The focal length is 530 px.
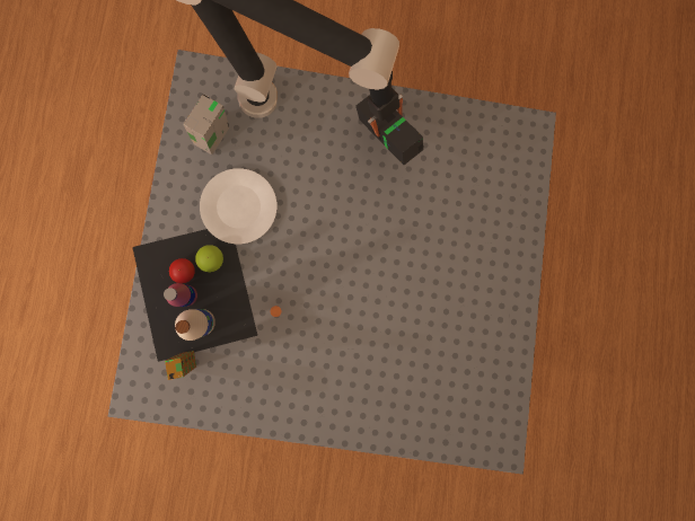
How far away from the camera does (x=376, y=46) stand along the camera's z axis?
44.60 inches

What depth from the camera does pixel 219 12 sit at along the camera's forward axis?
1.076 meters

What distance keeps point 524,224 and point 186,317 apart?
1016 mm

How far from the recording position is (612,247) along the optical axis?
7.920ft

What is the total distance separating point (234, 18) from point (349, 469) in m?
1.761

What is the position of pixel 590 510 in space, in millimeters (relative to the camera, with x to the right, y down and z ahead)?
(1000, 1033, 2302)

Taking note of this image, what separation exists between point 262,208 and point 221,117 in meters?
0.278

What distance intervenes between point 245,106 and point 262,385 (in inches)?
31.56

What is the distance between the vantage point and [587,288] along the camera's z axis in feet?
7.819

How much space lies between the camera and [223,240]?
4.853ft

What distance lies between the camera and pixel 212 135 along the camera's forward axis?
4.635ft

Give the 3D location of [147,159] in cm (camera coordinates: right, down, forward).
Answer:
(-85.8, -43.1, 218.0)

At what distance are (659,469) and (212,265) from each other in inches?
82.87

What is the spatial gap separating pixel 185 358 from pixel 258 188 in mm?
518

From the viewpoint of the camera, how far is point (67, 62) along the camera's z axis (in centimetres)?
216.9

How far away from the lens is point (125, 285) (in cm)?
212.7

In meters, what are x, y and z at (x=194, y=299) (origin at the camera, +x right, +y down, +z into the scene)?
(-0.426, 0.108, 1.438)

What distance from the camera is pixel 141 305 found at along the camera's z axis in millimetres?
1453
